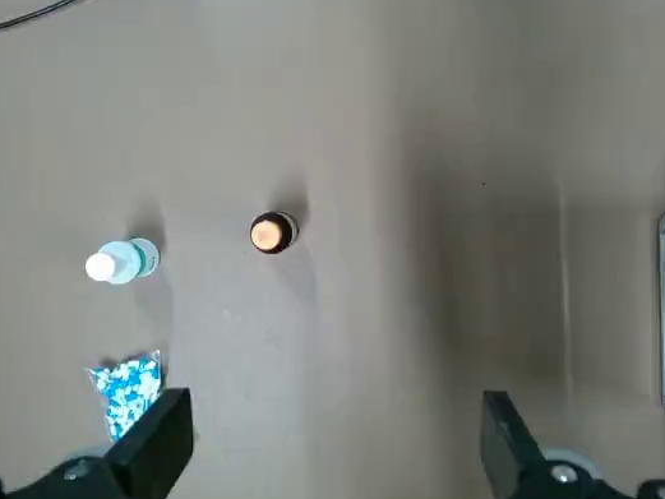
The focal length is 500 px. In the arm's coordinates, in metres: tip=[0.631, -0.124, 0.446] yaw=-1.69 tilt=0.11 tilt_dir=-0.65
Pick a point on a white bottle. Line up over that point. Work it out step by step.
White bottle: pixel (121, 262)
Spot straight below the gripper: (345, 266)
Offset right in the picture ≈ -0.233 m
Offset up in the picture ≈ 0.013 m
Picture right, in the arm's axes = (cos(yaw), sin(yaw)) = (cos(-1.69), sin(-1.69)) = (-0.119, -0.993)
Picture up, in the arm's axes = (-sin(yaw), cos(yaw)) = (0.993, -0.119)
Move = offset right × picture right + offset up × picture up = -0.233 × (-0.119, -0.993) + 0.013 × (0.993, -0.119) = (0.041, 0.230) m
Target = tip + move = (0.631, -0.124) + (0.041, 0.230) = (0.672, 0.106) m
Length of the move = √(0.041² + 0.230²) = 0.234 m
Lined up before moving (within 0.02 m)? 0.234 ≥ 0.02, so no
